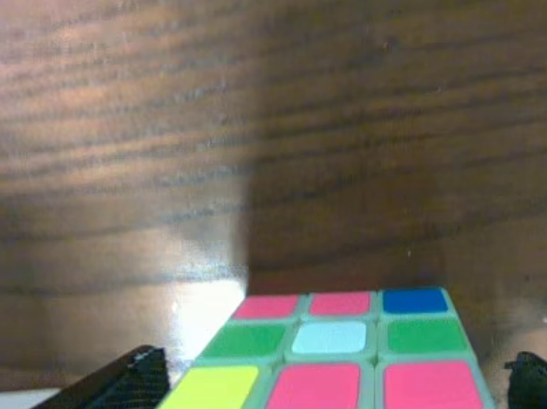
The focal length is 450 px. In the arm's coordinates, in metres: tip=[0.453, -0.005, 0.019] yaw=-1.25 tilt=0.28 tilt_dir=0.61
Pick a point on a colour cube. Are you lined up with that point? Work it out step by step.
Colour cube: at (331, 383)
Where the gripper would land: (342, 327)
Gap right in the image ≈ 0.002 m
Gap up in the image ≈ 0.011 m (as if seen from straight overhead; perspective puts the point's pixel below the landing spot)
Image right, in the arm's axes = (cos(yaw), sin(yaw)) = (cos(-1.25), sin(-1.25)) = (0.315, -0.949)
Image up, in the arm's axes = (-sin(yaw), cos(yaw)) = (0.949, 0.315)
Move = gap right · image right + gap up · image up = 0.002 · (0.315, -0.949) + 0.011 · (0.949, 0.315) = (0.011, 0.002) m
New position = tip + move = (0.453, -0.005) + (0.011, 0.002) = (0.464, -0.003) m
Length of the move = √(0.011² + 0.002²) = 0.011 m
Lined up (within 0.02 m)? 0.011 < 0.02, so yes
